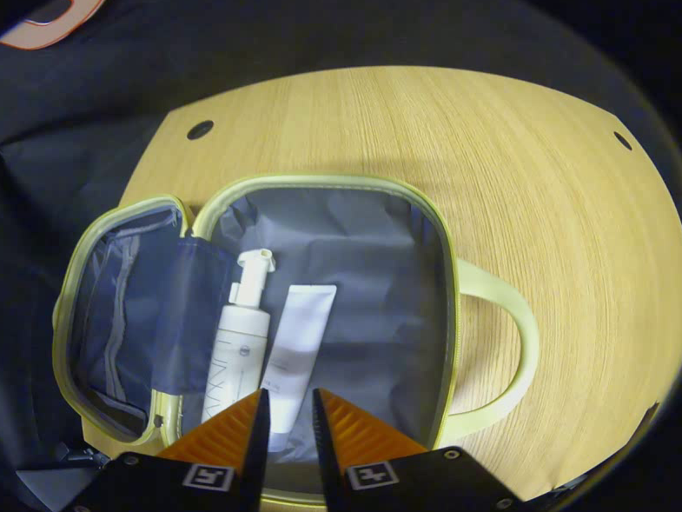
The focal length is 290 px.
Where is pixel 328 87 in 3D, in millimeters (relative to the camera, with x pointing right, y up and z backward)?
(-2, 322, -392)

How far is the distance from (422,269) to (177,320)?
8.72 inches

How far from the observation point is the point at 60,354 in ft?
0.608

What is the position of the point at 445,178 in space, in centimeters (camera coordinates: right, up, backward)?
(12.7, 10.3, -30.5)

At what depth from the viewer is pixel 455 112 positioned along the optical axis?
0.337m

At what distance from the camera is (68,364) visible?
7.42 inches

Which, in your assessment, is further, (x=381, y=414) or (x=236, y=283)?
(x=236, y=283)

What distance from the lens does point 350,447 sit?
82 mm

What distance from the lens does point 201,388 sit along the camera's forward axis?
201 millimetres

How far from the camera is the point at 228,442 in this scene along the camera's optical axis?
0.078 meters

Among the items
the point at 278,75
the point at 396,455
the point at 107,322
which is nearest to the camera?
the point at 396,455

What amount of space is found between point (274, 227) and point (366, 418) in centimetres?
23.1

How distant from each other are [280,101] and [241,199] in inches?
10.67

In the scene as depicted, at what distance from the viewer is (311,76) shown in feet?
1.350

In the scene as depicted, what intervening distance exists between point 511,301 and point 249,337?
9.13 inches

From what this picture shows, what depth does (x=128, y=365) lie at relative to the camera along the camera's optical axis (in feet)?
0.715

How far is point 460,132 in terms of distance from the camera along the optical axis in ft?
1.063

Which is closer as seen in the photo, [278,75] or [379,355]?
[379,355]

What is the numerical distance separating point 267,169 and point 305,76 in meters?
0.258

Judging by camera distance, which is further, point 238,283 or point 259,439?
point 238,283

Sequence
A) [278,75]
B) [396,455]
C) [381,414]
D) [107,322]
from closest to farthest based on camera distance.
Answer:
[396,455] < [381,414] < [107,322] < [278,75]

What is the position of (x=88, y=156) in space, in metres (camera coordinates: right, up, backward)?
(-0.564, 0.288, -0.409)

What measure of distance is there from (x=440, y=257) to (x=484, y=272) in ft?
0.148
